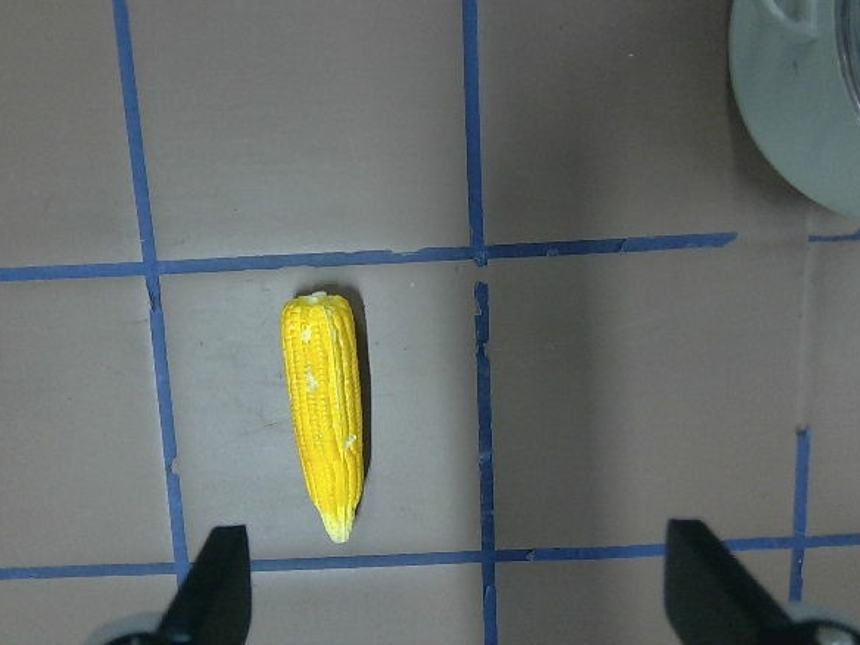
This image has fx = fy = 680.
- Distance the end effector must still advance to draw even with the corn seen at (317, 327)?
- 29.7 centimeters
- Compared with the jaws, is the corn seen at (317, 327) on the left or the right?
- left
